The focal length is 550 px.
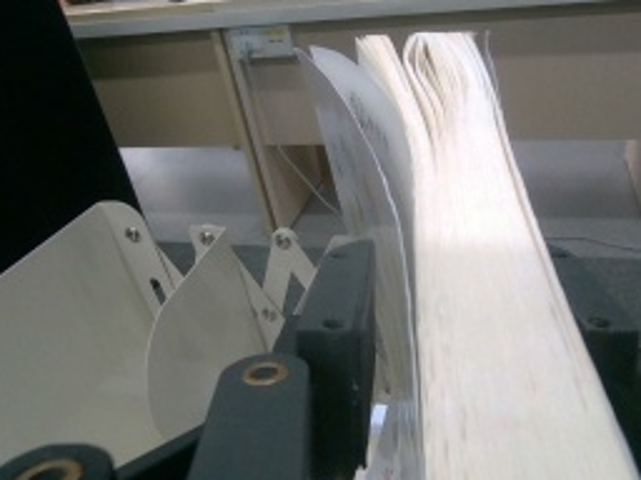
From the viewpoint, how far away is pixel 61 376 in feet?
1.002

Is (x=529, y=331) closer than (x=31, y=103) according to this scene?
Yes

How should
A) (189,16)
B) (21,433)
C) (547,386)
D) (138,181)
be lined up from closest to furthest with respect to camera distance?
(547,386)
(21,433)
(189,16)
(138,181)

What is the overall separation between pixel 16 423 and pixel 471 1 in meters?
1.260

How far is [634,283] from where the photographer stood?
52.91 inches

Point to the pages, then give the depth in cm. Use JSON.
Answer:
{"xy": [492, 323], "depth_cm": 7.3}

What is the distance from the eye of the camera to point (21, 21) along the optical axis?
126.6cm

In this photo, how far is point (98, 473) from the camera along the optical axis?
0.197 ft

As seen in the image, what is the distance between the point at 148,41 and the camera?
1.568 meters

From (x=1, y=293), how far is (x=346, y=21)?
1.261m

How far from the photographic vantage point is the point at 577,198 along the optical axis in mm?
1724

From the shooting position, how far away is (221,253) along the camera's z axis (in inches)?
11.99

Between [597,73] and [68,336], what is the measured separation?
52.11 inches

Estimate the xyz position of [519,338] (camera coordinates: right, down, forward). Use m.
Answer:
(0.027, 0.013, 0.070)

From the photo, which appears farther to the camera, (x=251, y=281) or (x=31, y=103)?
(x=31, y=103)

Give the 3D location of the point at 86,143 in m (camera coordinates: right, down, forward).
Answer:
(-0.562, -0.234, 1.416)

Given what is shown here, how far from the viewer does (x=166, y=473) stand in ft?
0.222

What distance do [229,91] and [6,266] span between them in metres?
0.753
